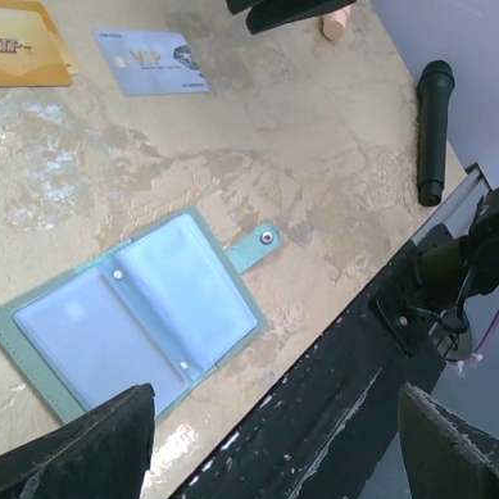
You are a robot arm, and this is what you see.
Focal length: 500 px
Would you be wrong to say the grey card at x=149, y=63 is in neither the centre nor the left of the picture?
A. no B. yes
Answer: B
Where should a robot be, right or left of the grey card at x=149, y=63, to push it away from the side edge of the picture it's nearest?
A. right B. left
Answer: B
